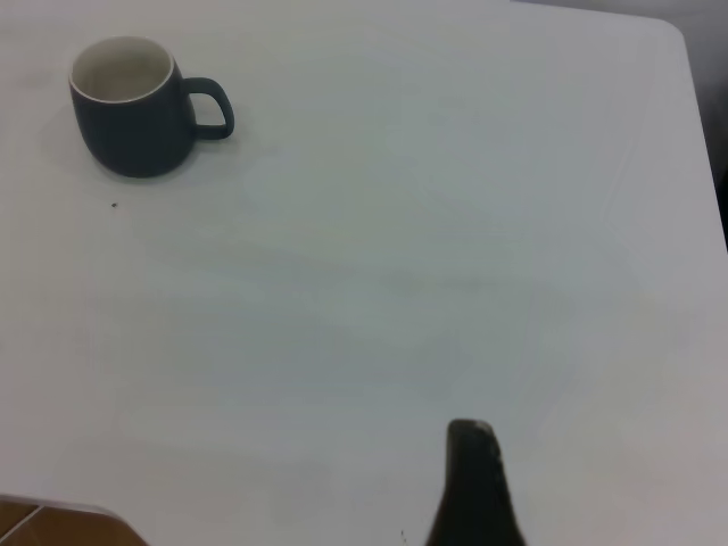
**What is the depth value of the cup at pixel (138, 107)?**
Approx. 53.8 cm.

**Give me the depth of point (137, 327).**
Approx. 53.3 cm.

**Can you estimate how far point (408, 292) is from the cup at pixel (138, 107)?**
Approx. 25.6 cm.

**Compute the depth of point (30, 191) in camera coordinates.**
Approx. 59.7 cm.

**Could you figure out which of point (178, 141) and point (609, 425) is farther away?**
Point (178, 141).

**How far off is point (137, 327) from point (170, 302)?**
Approx. 3.1 cm.

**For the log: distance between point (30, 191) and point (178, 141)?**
Approx. 13.4 cm.

